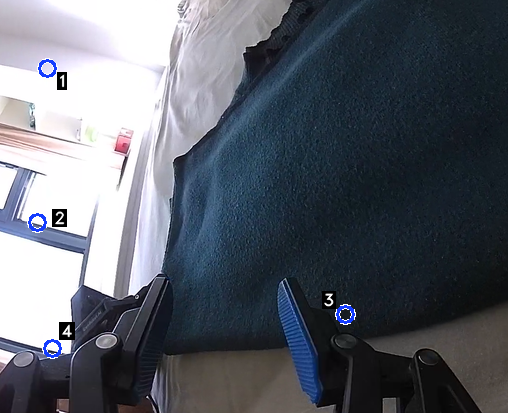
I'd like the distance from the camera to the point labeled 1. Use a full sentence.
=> The distance between the lens and the point labeled 1 is 4.8 ft.
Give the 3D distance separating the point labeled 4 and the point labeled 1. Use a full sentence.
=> The estimated distance from the point labeled 1 to the point labeled 4 is 6.7 ft.
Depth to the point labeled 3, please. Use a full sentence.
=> The picture puts the point labeled 3 at a depth of 0.4 ft.
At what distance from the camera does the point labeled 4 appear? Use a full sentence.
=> The distance from the camera to the point labeled 4 comes out to 5.3 ft.
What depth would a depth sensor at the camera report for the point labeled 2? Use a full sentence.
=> The point labeled 2 is at a depth of 6.6 ft.
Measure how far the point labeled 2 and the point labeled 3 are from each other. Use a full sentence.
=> The 3D distance between the point labeled 2 and the point labeled 3 comes to 8.7 ft.
